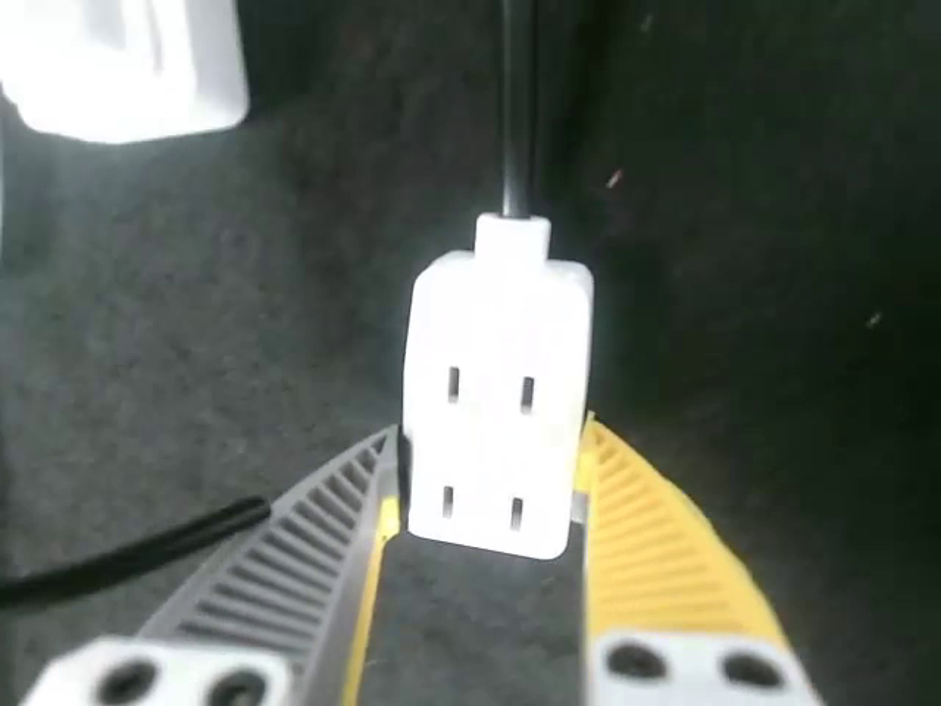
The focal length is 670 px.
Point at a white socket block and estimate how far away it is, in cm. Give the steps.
Location: (497, 349)
Endpoints: (478, 546), (511, 220)
Span in the image = sqrt((511 - 478)^2 + (546 - 220)^2) = 328 px
Real span ≈ 5.5 cm
Distance = focal length * real span / span in the image = 670 * 5.5 / 328 = 11.2 cm
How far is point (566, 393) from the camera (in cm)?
10.6
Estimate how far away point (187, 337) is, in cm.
13.5
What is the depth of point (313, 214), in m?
0.124
